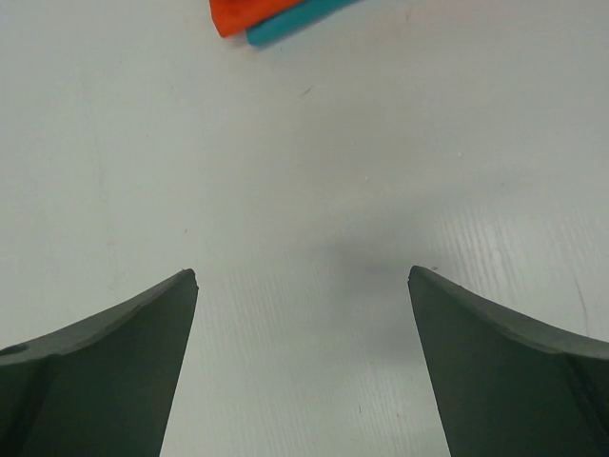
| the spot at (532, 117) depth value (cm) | 26.3 |
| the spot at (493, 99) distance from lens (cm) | 27.1 |
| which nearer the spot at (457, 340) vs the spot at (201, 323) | spot at (457, 340) |
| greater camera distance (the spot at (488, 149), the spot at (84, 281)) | spot at (84, 281) |
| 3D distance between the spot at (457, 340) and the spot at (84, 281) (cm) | 38.6 |
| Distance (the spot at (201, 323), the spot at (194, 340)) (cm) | 1.7 |
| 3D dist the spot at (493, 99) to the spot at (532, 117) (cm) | 3.0 |
